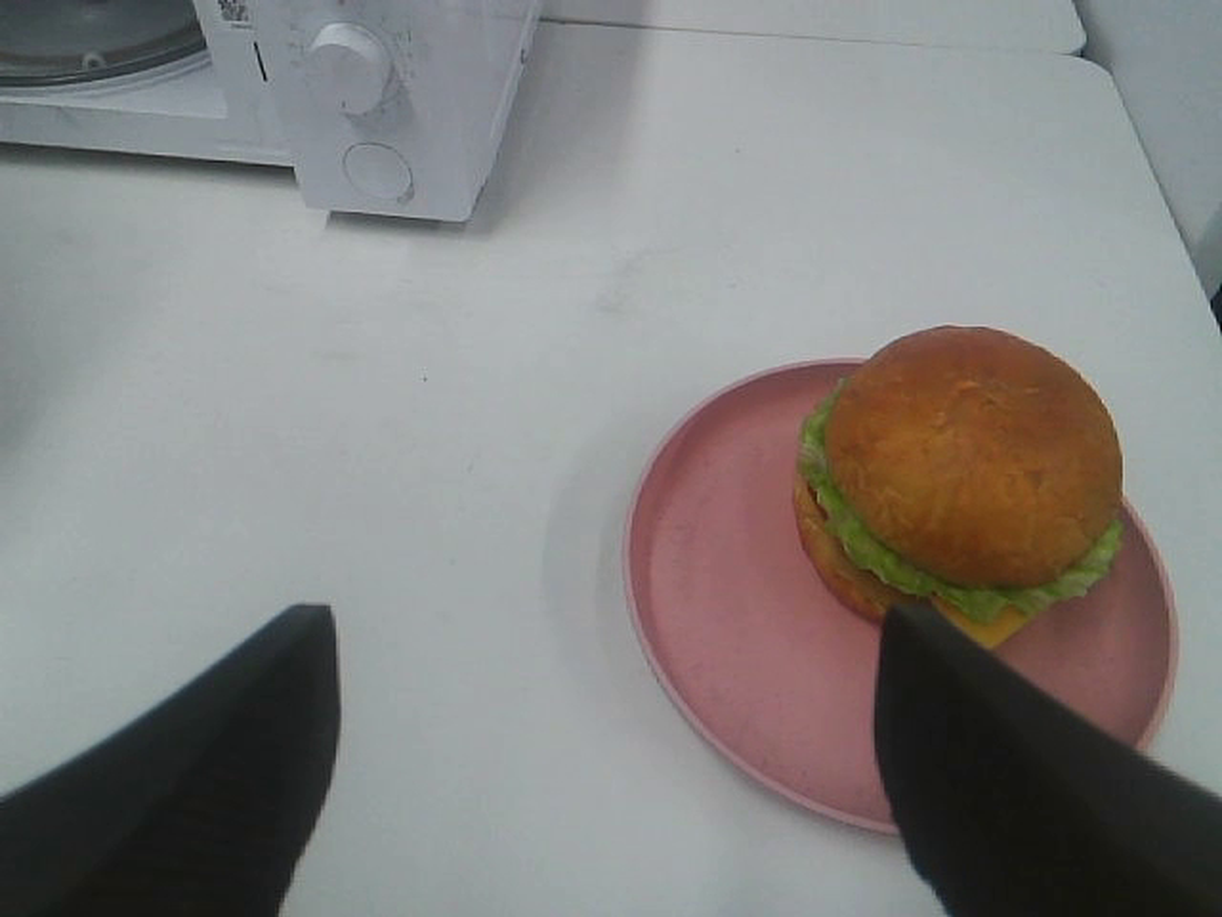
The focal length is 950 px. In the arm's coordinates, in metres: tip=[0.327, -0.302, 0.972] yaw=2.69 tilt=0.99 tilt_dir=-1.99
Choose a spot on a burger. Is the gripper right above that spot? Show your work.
Burger: at (965, 478)
Spot straight below the gripper: below the image
Gap right in the image ≈ 0.108 m
Gap up in the image ≈ 0.116 m
Image right, in the arm's axes = (cos(yaw), sin(yaw)) = (cos(2.69), sin(2.69)) = (-0.900, 0.436)
Image up, in the arm's axes = (-sin(yaw), cos(yaw)) = (-0.436, -0.900)
Move = gap right * image right + gap up * image up = 0.108 * (-0.900, 0.436) + 0.116 * (-0.436, -0.900) = (-0.148, -0.057) m
Target = tip + move = (0.327, -0.302) + (-0.148, -0.057) = (0.179, -0.359) m
Length of the move = sqrt((-0.148)^2 + (-0.057)^2) = 0.159 m
Lined up (within 0.02 m)? 0.159 >= 0.02, so no
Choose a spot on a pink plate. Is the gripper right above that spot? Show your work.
Pink plate: at (747, 612)
Spot straight below the gripper: below the image
Gap right in the image ≈ 0.049 m
Gap up in the image ≈ 0.113 m
Image right, in the arm's axes = (cos(yaw), sin(yaw)) = (cos(2.69), sin(2.69)) = (-0.900, 0.436)
Image up, in the arm's axes = (-sin(yaw), cos(yaw)) = (-0.436, -0.900)
Move = gap right * image right + gap up * image up = 0.049 * (-0.900, 0.436) + 0.113 * (-0.436, -0.900) = (-0.093, -0.080) m
Target = tip + move = (0.327, -0.302) + (-0.093, -0.080) = (0.234, -0.382) m
Length of the move = sqrt((-0.093)^2 + (-0.080)^2) = 0.123 m
Lined up (within 0.02 m)? 0.123 >= 0.02, so no
